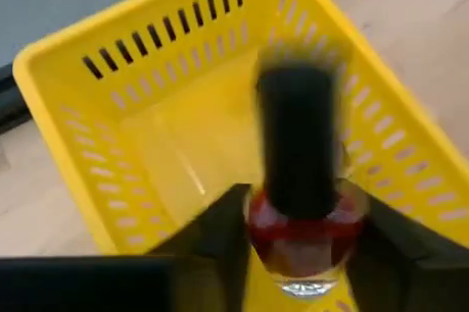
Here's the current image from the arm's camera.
Work out how much the end effector should move sideways and vertically to point at the small yellow slotted plastic bin at (85,98). I need it in centimeters. Answer in a sentence. Shift it 8.5 cm left and 2.1 cm up.
How much farther forward along the approach axis is the small yellow slotted plastic bin at (85,98) than the fingertips, in centimeters? Tell me briefly. 4.0 cm ahead.
